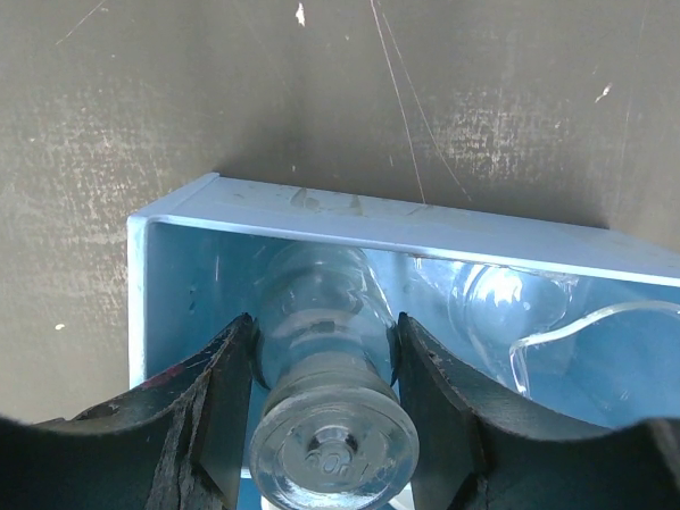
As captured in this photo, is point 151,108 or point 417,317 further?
point 417,317

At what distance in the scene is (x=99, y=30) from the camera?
5.94 inches

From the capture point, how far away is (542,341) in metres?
0.20

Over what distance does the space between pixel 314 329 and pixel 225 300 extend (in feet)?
0.26

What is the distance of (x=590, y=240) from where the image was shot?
5.92 inches

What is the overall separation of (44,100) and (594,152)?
0.20 metres

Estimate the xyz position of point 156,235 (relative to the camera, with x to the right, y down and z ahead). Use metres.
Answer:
(-0.043, -0.005, 0.105)

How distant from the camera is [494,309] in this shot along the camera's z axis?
191 mm

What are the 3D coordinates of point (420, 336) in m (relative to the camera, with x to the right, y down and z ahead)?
(0.022, 0.022, 0.121)

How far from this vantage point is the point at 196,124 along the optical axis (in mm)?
163

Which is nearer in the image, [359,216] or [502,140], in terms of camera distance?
[359,216]

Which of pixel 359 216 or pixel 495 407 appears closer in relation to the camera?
pixel 495 407

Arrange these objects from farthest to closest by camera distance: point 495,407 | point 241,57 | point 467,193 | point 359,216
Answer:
point 467,193 → point 241,57 → point 359,216 → point 495,407

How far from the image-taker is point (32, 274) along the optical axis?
0.593 feet

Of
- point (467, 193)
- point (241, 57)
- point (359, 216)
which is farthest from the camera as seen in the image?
point (467, 193)

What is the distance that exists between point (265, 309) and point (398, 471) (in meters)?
0.06

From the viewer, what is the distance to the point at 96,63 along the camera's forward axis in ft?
0.51

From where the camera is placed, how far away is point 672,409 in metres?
0.14

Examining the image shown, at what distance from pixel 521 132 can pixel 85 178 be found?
165 mm

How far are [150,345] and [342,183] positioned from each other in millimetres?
94

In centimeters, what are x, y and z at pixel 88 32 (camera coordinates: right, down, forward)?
(-8.5, -7.5, 15.1)

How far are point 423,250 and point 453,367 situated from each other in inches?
1.11

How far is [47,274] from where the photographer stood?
7.12 inches
